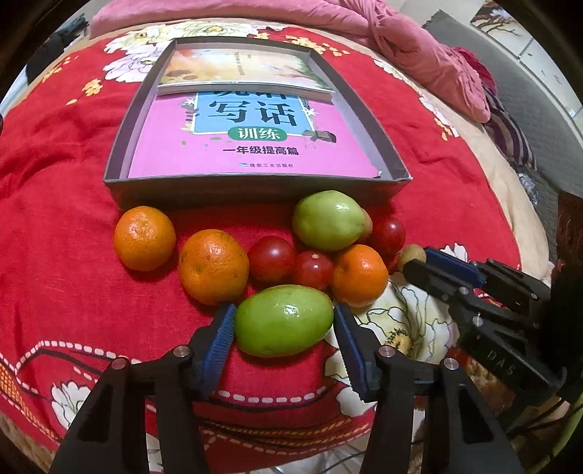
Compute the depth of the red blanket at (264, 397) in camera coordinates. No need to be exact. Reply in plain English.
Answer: It's 111 mm away.
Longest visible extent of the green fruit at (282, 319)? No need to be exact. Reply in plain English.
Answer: Approximately 51 mm.
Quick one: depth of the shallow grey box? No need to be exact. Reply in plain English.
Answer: 118 mm from the camera.
